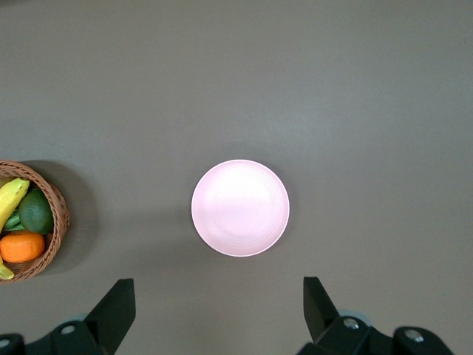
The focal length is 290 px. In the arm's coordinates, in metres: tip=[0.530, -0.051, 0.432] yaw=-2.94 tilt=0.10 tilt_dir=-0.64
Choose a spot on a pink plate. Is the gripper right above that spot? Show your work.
Pink plate: at (240, 200)
Spot straight below the gripper: (244, 198)
Offset right in the image ≈ -0.009 m
Offset up in the image ≈ -0.003 m
Image right, in the arm's axes = (cos(yaw), sin(yaw)) = (cos(-2.94), sin(-2.94)) = (-0.980, -0.200)
Image up, in the arm's axes = (-sin(yaw), cos(yaw)) = (0.200, -0.980)
Move = offset right × image right + offset up × image up = -0.009 × (-0.980, -0.200) + (-0.003) × (0.200, -0.980) = (0.008, 0.005) m
Target = tip + move = (0.530, -0.051) + (0.008, 0.005) = (0.538, -0.046) m
Length of the move = √(0.008² + 0.005²) = 0.009 m
Lined up (within 0.02 m)? 0.009 < 0.02, so yes
